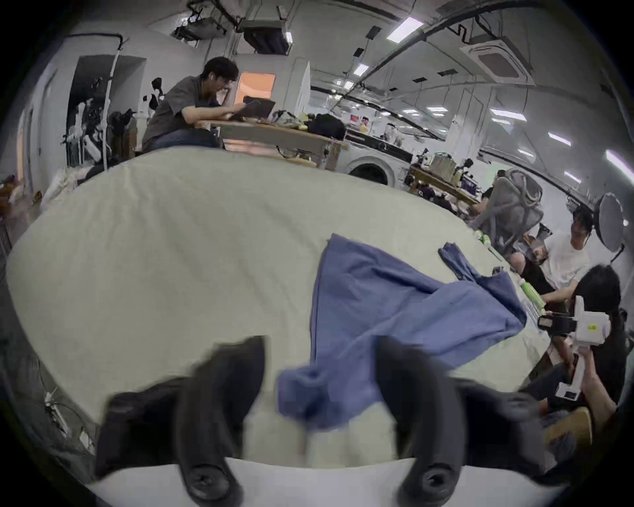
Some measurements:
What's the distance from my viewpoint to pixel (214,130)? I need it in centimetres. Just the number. 96.6
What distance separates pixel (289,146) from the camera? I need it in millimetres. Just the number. 1171
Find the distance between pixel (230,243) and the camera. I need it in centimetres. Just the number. 26.7
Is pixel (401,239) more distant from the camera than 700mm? Nope.
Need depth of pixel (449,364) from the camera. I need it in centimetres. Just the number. 17.5
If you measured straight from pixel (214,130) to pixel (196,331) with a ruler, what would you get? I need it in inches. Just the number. 53.1
